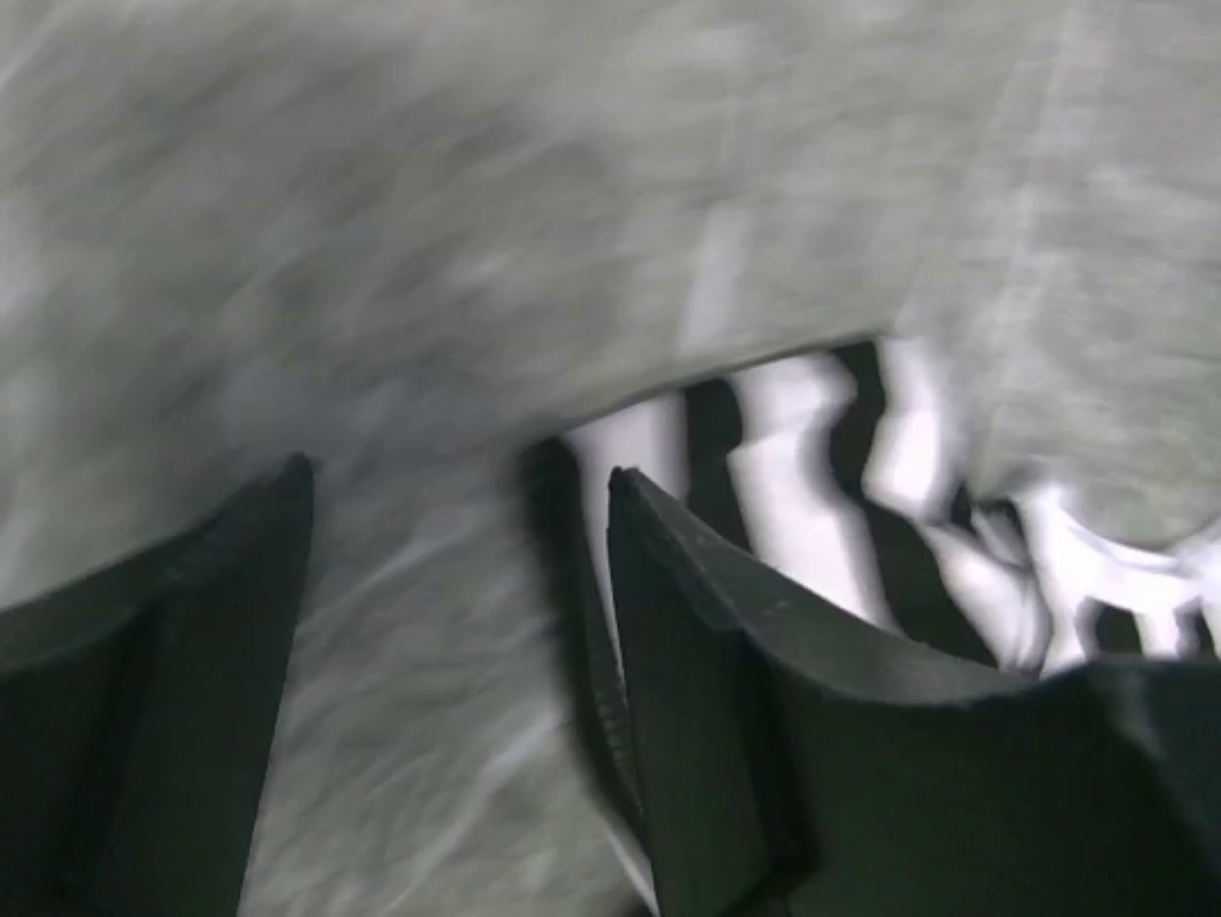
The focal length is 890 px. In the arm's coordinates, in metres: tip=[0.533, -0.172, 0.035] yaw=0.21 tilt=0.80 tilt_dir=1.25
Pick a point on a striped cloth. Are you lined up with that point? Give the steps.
Striped cloth: at (815, 457)
Where the gripper would land if it went straight down: (420, 458)
Gap right in the image ≈ 0.098 m
Gap up in the image ≈ -0.013 m
Image right, in the arm's axes = (cos(yaw), sin(yaw)) = (cos(0.21), sin(0.21)) = (0.978, 0.208)
Image up, in the arm's axes = (-sin(yaw), cos(yaw)) = (-0.208, 0.978)
Move = gap right × image right + gap up × image up = 0.098 × (0.978, 0.208) + (-0.013) × (-0.208, 0.978) = (0.099, 0.008) m
Target = tip + move = (0.533, -0.172) + (0.099, 0.008) = (0.632, -0.164) m
Distance to move = √(0.099² + 0.008²) = 0.099 m
Lined up (within 0.02 m)? 0.099 ≥ 0.02, so no
